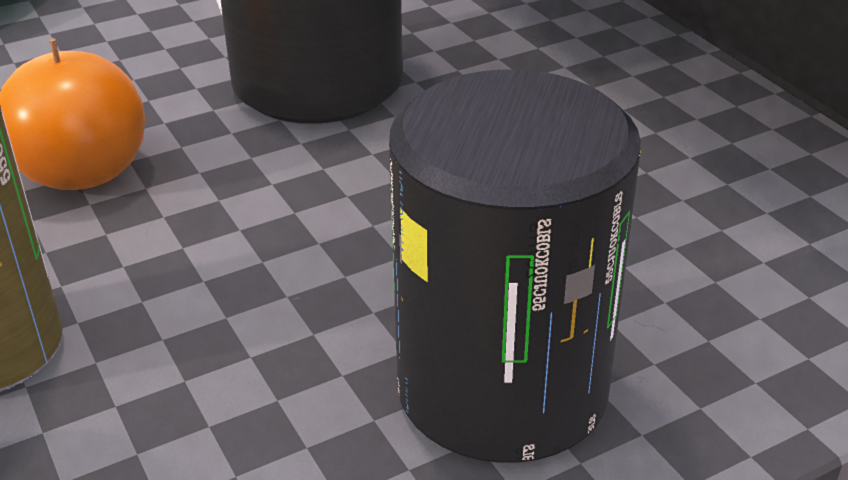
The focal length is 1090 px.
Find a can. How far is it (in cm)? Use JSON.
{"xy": [509, 259], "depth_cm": 30.5}
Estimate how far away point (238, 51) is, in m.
0.521
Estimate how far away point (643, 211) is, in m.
0.473
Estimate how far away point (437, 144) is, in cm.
31.2
